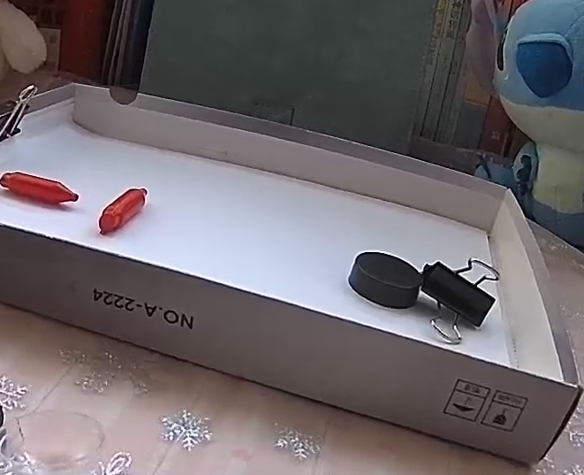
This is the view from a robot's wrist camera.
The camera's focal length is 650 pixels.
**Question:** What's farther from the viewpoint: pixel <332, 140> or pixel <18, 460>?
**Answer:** pixel <332, 140>

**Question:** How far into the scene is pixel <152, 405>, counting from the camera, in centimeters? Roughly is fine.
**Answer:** 20

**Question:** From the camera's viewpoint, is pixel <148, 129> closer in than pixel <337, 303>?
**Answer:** No.

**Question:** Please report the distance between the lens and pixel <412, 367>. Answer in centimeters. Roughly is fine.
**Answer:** 21

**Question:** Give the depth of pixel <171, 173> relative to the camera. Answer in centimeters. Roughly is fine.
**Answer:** 39

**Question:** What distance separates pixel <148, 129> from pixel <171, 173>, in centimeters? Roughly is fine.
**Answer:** 6

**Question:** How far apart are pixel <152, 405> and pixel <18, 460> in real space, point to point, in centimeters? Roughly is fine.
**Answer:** 5

